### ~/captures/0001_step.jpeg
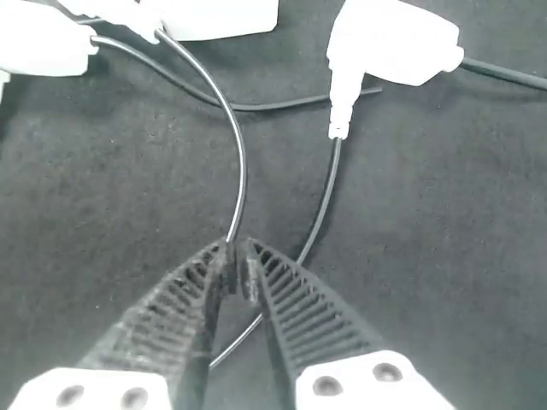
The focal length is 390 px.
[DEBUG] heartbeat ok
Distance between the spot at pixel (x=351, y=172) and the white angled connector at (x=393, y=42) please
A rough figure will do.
55 millimetres
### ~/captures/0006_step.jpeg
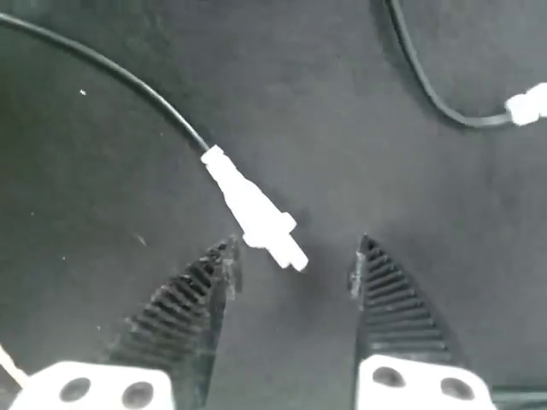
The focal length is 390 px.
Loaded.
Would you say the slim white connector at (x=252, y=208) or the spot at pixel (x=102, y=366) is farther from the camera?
the slim white connector at (x=252, y=208)
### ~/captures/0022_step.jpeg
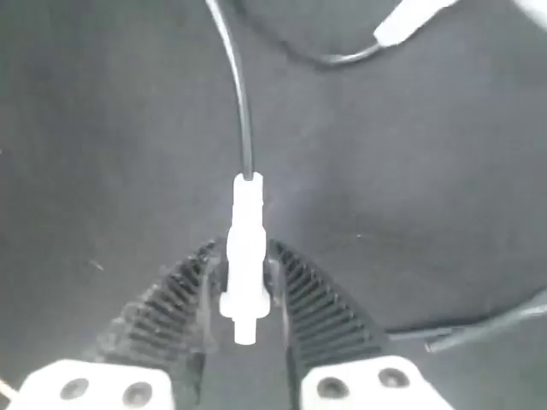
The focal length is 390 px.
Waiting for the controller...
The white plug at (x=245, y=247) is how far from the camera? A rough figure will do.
116 millimetres
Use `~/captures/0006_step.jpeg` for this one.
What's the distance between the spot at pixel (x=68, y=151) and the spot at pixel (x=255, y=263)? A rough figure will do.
84 millimetres
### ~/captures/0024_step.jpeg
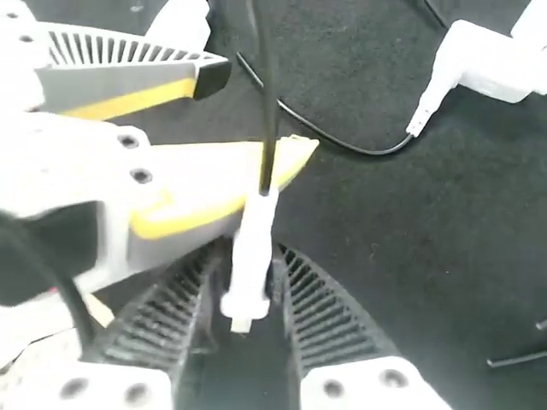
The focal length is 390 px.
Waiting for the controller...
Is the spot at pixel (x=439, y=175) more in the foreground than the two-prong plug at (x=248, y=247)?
nope
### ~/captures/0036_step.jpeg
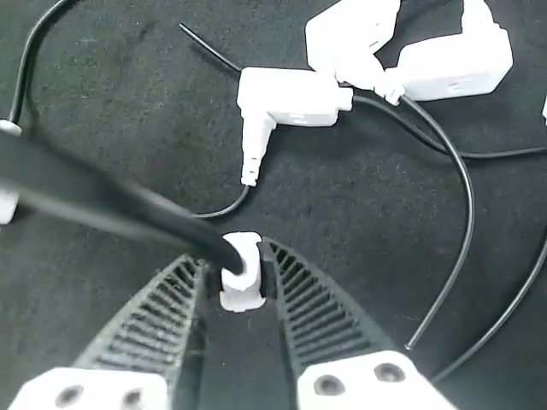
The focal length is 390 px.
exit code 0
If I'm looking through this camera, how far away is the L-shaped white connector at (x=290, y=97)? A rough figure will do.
192 millimetres
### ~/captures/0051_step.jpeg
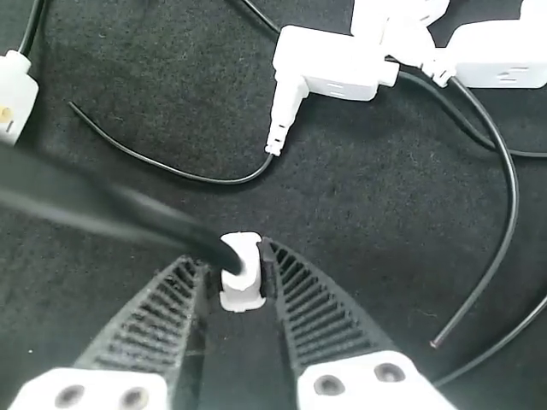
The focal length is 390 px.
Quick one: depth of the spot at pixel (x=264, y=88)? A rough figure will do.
204 millimetres
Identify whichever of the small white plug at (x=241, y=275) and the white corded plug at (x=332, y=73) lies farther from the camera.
the white corded plug
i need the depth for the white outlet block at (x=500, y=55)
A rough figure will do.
174 millimetres
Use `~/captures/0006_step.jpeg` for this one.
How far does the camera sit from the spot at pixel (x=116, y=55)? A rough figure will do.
133 millimetres
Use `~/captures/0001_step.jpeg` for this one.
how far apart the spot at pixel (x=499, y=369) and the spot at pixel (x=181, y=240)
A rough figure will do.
150 millimetres
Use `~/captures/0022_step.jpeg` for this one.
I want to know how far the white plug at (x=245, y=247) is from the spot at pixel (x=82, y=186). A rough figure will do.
81 millimetres
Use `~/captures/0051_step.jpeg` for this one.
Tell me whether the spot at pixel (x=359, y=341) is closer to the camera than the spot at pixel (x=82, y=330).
yep
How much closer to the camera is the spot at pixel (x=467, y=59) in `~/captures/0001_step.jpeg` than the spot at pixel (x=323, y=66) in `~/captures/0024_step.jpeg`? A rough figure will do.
45 millimetres
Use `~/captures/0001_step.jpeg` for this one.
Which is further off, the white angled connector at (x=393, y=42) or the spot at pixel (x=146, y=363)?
the white angled connector at (x=393, y=42)
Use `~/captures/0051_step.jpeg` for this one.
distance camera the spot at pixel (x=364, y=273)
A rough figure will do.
180 millimetres
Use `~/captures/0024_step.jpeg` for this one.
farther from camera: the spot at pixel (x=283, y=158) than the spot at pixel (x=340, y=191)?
nope
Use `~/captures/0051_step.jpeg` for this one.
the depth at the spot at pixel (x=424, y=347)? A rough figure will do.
172 millimetres
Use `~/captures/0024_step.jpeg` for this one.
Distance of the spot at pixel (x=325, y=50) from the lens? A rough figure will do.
227 millimetres
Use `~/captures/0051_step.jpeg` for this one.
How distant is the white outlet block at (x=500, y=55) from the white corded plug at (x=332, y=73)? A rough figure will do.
75 millimetres
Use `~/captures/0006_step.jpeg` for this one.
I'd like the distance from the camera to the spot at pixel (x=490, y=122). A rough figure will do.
146 millimetres
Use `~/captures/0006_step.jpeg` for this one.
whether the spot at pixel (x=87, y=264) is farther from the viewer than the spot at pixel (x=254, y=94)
yep
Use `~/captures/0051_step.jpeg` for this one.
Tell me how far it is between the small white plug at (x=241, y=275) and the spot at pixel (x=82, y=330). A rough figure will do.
112 millimetres
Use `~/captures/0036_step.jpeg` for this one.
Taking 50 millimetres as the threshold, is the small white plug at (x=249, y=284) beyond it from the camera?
yep
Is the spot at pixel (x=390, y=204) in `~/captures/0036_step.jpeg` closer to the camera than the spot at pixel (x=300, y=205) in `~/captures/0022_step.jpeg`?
nope
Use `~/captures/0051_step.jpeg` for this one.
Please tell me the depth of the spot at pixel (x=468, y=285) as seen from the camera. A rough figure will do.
176 millimetres
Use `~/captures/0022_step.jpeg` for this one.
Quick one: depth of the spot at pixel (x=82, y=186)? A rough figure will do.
156 millimetres
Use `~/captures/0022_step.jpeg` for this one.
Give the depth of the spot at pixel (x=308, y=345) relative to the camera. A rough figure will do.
85 millimetres
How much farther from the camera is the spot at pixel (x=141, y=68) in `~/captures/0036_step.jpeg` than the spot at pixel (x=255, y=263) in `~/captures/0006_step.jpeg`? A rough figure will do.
72 millimetres
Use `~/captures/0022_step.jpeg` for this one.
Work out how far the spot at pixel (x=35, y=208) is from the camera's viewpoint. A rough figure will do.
160 millimetres
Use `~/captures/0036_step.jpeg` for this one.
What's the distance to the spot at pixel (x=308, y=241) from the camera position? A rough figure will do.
198 millimetres
